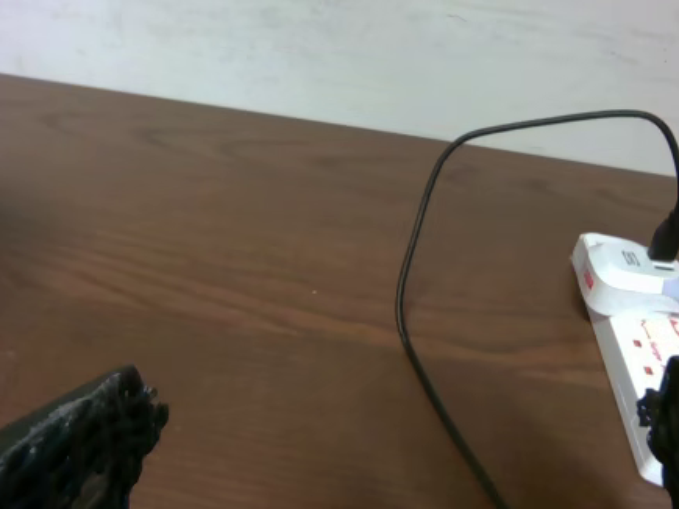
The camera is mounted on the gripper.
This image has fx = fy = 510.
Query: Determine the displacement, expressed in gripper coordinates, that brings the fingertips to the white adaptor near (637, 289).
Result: 6.4 inches right, 4.2 inches down, 8.5 inches forward
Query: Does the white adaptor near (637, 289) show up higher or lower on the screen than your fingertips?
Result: higher
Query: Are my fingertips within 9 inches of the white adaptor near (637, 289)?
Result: nope
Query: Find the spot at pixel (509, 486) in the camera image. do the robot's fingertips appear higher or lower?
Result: higher
